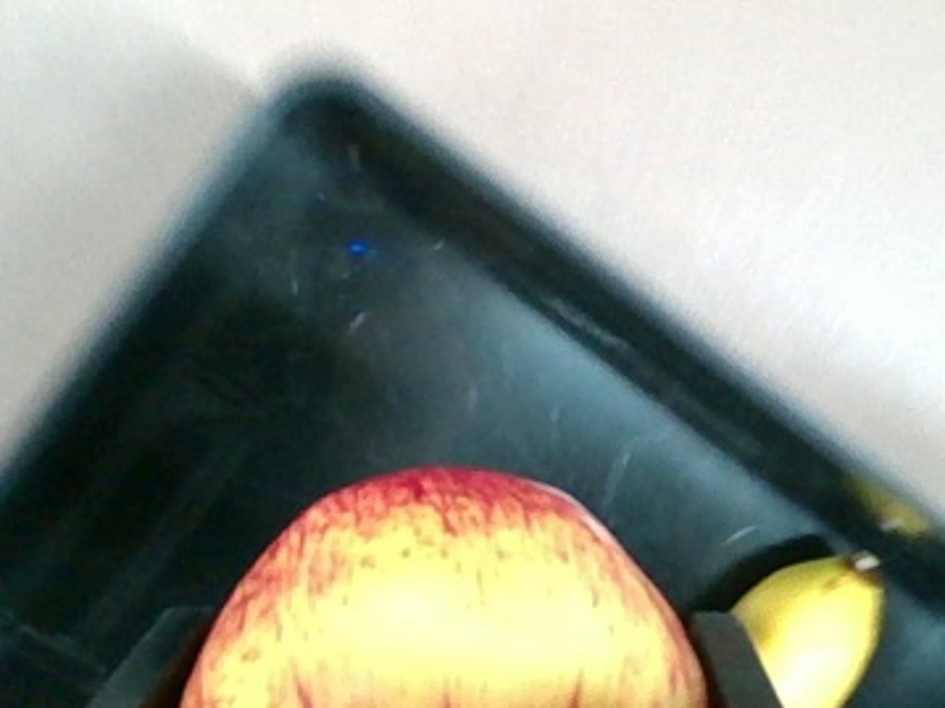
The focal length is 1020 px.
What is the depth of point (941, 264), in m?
0.32
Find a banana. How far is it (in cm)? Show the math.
Position in the image: (809, 619)
Edges: (793, 565), (857, 683)
Apparent size = √((857 − 793)² + (683 − 565)²) = 134 px
True size ≈ 3.7 cm
Distance from the camera = focal length × true size ÷ apparent size = 1020 × 3.7 ÷ 134 = 28.2 cm
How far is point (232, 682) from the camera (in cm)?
12.0
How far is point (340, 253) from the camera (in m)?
0.29
